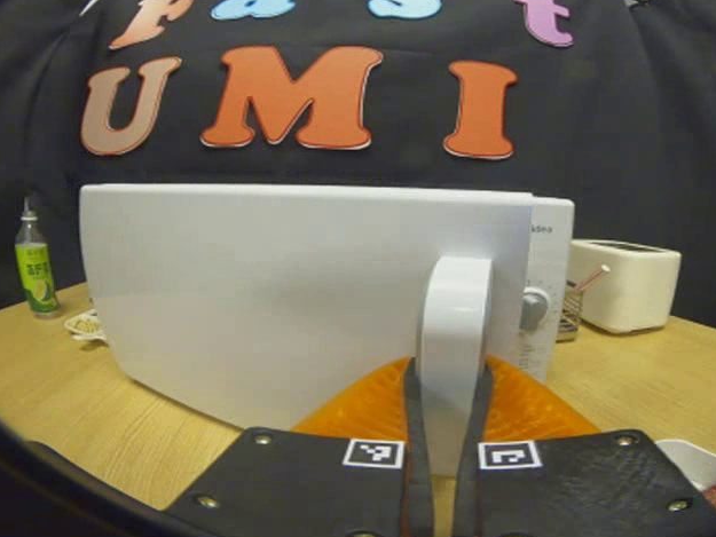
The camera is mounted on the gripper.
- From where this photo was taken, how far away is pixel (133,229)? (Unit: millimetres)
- 194 mm
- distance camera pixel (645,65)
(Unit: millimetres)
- 602 mm
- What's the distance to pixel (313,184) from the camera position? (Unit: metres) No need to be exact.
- 0.68 m
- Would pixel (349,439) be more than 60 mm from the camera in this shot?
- yes
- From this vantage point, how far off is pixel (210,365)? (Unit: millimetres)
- 207 mm
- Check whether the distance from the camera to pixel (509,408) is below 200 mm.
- yes
